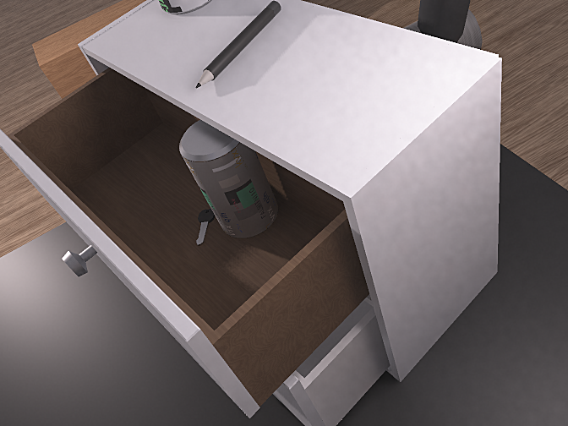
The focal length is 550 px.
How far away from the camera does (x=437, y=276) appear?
21.42 inches

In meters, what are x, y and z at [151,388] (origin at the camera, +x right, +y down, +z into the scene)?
(-0.164, 0.217, 0.683)

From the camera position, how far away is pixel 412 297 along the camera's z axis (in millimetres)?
526

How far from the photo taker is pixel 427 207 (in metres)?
0.466

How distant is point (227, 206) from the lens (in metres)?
0.544

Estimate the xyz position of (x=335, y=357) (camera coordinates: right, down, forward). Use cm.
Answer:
(4.9, 13.5, 51.1)

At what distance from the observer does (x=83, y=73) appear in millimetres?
2284

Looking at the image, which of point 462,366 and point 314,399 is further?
point 462,366

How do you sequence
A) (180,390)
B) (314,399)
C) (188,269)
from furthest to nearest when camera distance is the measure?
(180,390) > (188,269) > (314,399)

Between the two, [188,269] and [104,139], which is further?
[104,139]

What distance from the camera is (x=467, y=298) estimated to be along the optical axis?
0.629 metres

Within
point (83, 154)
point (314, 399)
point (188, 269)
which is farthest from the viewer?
point (83, 154)

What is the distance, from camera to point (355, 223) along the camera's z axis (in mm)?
408

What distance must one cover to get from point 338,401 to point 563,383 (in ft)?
0.756

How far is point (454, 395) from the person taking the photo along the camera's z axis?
57.5cm

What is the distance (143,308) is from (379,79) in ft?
1.581

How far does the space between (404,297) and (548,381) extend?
0.191m

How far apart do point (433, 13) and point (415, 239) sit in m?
0.302

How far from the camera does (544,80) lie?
1.894 meters

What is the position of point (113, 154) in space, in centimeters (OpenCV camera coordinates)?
(-23.0, -7.9, 74.5)

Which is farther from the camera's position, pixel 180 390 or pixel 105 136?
pixel 105 136

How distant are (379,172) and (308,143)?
0.070 m

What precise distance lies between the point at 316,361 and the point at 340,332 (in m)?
0.044
